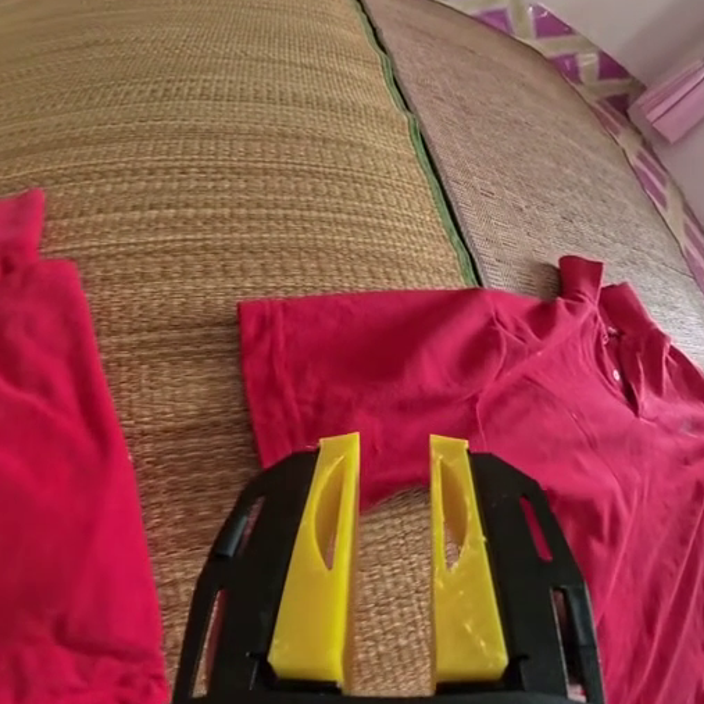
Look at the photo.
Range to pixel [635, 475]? approx. 16 in
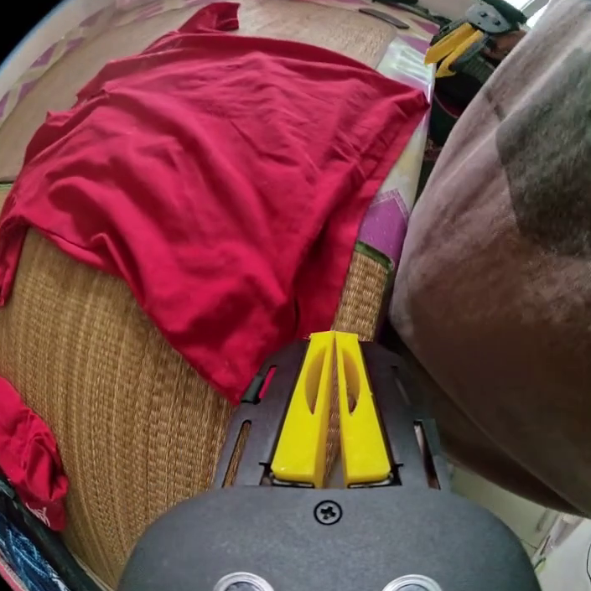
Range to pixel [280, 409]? approx. 3 in
